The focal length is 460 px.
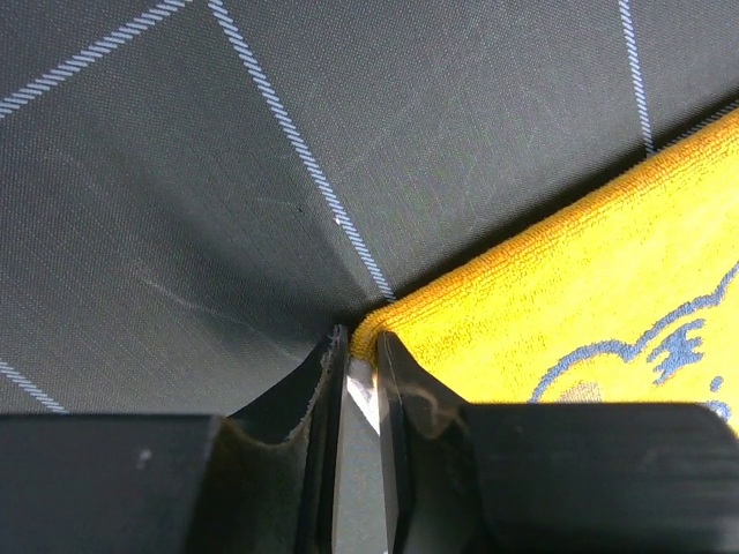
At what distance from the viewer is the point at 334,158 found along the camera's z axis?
5.08 inches

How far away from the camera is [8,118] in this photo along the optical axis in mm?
105

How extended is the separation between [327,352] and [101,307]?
0.07m

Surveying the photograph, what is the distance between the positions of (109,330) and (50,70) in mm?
69

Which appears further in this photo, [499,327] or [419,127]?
[499,327]

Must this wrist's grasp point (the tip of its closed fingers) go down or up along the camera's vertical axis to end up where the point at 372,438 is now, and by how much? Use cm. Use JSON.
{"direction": "down", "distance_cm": 4.4}

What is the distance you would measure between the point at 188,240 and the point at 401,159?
65 millimetres

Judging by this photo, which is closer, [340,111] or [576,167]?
[340,111]

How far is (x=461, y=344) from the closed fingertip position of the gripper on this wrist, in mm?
36

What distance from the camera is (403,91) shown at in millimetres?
127

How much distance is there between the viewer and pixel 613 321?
174 millimetres

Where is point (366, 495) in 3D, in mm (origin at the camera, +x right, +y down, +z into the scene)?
(-2, 91, 190)

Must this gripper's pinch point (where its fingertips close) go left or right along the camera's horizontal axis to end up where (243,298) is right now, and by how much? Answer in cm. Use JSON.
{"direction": "left", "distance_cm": 3.6}

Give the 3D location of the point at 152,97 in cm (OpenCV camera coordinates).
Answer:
(-5.4, -4.5, 11.1)

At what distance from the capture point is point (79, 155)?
0.365 feet

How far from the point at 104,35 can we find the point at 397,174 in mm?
81

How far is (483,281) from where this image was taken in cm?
15.0

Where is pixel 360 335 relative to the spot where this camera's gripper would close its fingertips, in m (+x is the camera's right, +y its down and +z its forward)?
(0.000, 0.000, 0.001)

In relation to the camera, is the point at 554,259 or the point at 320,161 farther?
the point at 554,259

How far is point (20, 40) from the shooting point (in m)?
0.10

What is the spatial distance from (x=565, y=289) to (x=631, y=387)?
70 mm

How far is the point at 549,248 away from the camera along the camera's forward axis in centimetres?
15.0

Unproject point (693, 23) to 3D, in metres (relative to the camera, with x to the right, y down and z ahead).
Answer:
(0.102, -0.081, 0.142)

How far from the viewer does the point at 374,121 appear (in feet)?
0.42

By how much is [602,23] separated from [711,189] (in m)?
0.07
